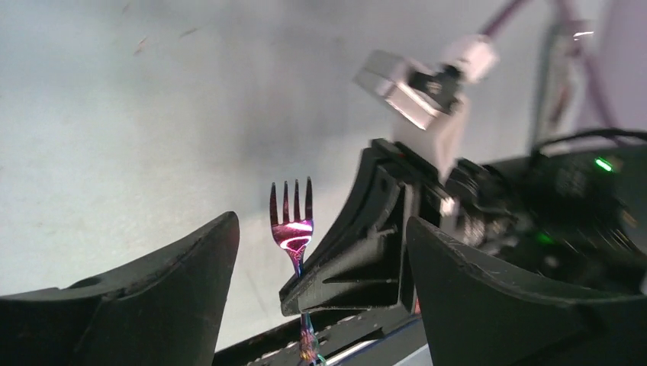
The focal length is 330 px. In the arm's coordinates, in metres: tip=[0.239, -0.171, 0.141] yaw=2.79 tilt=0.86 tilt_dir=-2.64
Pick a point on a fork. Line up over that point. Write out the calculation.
Fork: at (293, 232)
Where the gripper would land: (219, 172)
Gap right in the picture ≈ 0.016 m
Gap up in the picture ≈ -0.027 m
Picture right, in the arm's axes = (cos(yaw), sin(yaw)) = (cos(2.79), sin(2.79)) = (-0.939, 0.344)
Picture up, in the arm's axes = (-sin(yaw), cos(yaw)) = (-0.344, -0.939)
Move = gap right · picture right + gap up · picture up = 0.016 · (-0.939, 0.344) + (-0.027) · (-0.344, -0.939) = (-0.006, 0.031) m
Target = tip + move = (0.239, -0.171) + (-0.006, 0.031) = (0.233, -0.140) m
Length of the move = √((-0.006)² + 0.031²) = 0.032 m
Lined up before moving (within 0.02 m)? 0.032 ≥ 0.02, so no
